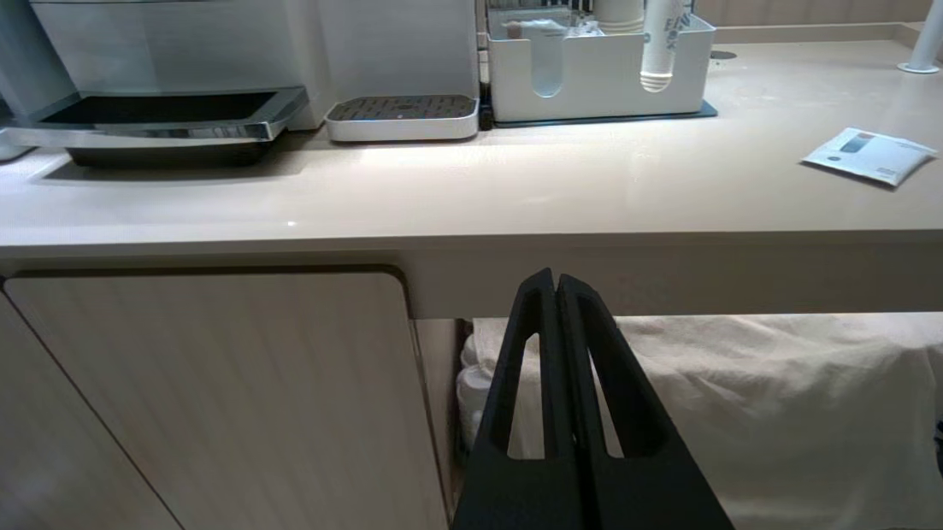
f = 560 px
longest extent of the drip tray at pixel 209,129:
29.2 centimetres.
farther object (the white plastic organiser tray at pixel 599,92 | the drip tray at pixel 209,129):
The white plastic organiser tray.
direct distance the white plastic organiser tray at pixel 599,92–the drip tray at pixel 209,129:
46.0 centimetres.
